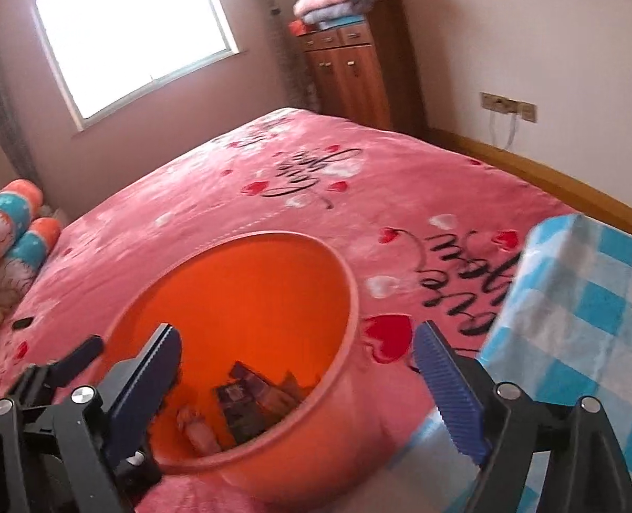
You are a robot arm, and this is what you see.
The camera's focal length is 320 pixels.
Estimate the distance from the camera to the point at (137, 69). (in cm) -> 194.8 cm.
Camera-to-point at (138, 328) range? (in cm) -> 25.3 cm.
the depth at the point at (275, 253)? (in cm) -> 28.1 cm.
